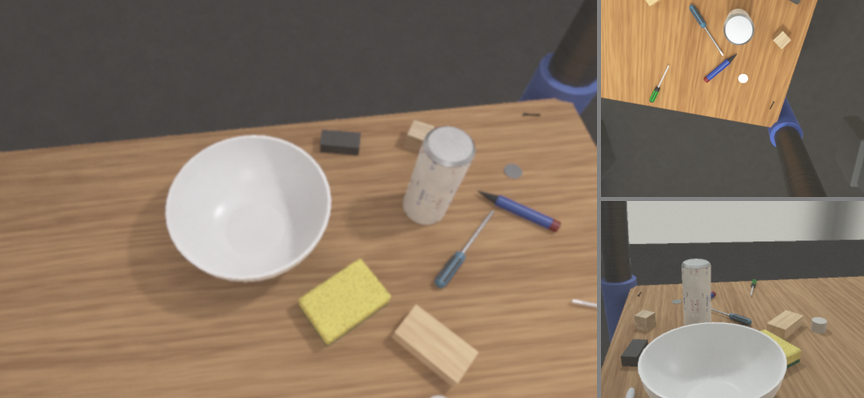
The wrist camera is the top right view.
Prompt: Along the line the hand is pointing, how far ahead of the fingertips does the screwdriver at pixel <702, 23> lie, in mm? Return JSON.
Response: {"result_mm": 413}

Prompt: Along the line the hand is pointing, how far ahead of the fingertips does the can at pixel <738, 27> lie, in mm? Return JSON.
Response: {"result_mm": 295}

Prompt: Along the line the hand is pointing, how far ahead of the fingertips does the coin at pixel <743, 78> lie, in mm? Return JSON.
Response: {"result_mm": 426}

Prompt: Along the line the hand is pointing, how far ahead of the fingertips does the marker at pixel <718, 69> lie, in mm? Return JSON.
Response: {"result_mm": 412}

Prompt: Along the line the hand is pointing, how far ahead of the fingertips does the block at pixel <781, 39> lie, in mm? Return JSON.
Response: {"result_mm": 403}

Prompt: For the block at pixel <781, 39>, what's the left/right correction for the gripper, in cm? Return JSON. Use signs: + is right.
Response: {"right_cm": 9.1}

